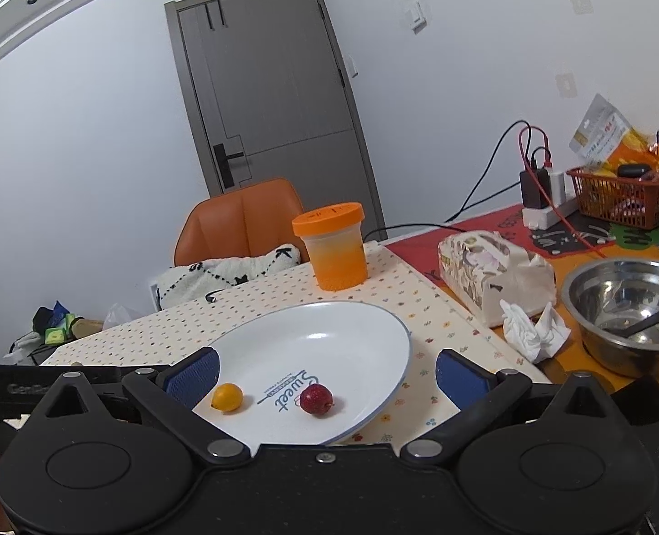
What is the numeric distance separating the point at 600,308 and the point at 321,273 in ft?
1.177

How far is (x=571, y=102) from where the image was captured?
529mm

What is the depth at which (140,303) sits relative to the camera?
1.727 metres

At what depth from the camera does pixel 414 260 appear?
0.518m

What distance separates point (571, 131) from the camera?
1.860ft

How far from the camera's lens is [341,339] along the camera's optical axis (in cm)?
32.4

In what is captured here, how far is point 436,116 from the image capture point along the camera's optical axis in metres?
1.084

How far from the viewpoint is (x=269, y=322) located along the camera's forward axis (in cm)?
35.5

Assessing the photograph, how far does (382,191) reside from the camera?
5.960 feet

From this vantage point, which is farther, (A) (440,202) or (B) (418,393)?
(A) (440,202)

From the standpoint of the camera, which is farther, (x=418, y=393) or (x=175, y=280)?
(x=175, y=280)

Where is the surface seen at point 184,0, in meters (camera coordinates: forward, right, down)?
(1.332, -0.809, -1.502)

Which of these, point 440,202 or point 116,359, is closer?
point 116,359

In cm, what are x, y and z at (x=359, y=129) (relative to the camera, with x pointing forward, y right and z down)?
(177.5, 16.6, -76.8)

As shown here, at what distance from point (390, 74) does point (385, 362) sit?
1.350 m

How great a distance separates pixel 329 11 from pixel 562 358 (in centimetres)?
201.8

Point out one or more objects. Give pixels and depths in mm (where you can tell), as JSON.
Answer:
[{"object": "crumpled tissue", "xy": [530, 333], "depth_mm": 223}, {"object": "red basket", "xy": [621, 196]}, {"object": "steel bowl", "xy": [626, 305]}, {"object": "plate", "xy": [339, 328], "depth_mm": 332}, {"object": "orange-lidded jar", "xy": [332, 251], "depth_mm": 462}, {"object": "red fruit", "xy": [317, 401], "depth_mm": 235}]

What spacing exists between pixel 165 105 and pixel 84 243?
0.895 metres
